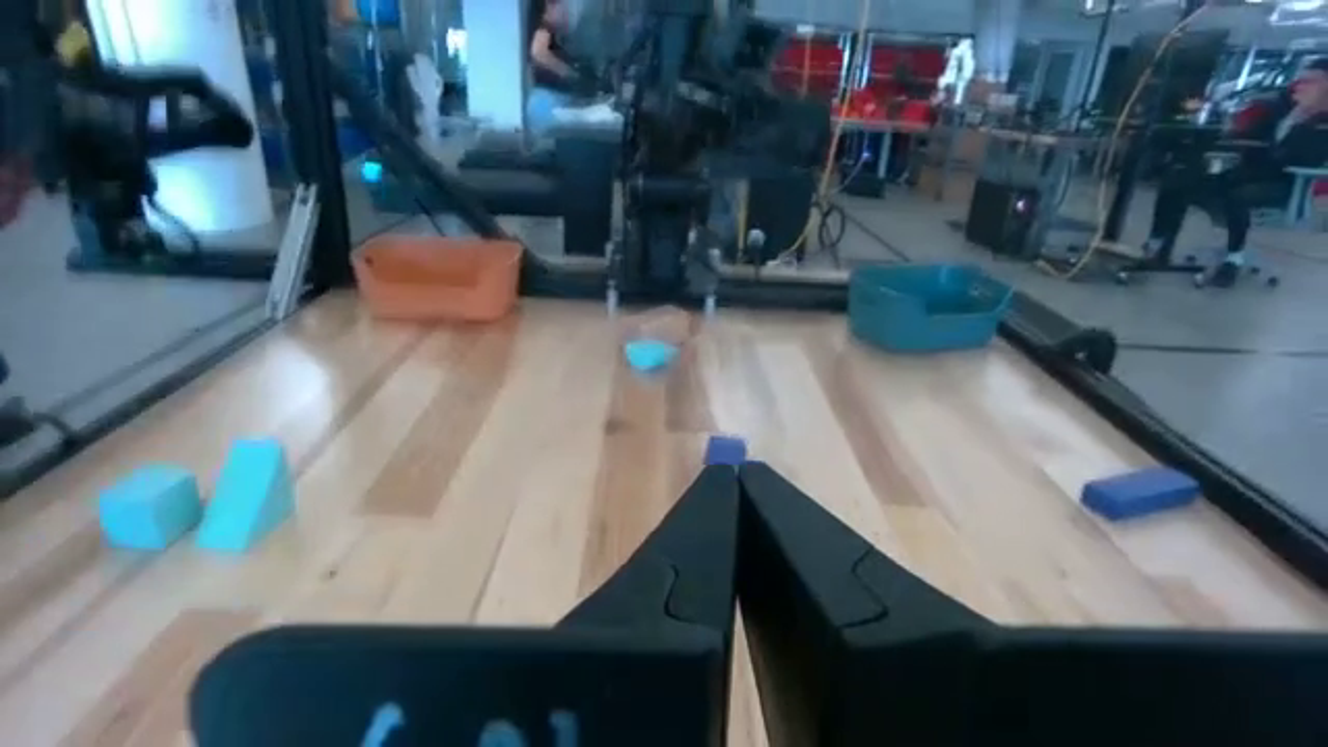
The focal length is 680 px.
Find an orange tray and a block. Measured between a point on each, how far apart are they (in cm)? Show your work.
Orange tray: pixel (426, 289), depth ~ 64.0 cm
Block: pixel (150, 507), depth ~ 33.0 cm
Offset in the image plane ~ 15.0 cm
Depth offset = 64.0 - 33.0 = 31.0 cm
Straight-line distance = sqrt(offset in the image plane**2 + depth offset**2) = sqrt(15.0**2 + 31.0**2) = 34.4 cm
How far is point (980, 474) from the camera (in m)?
0.457
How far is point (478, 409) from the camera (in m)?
0.496
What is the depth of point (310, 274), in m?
0.718
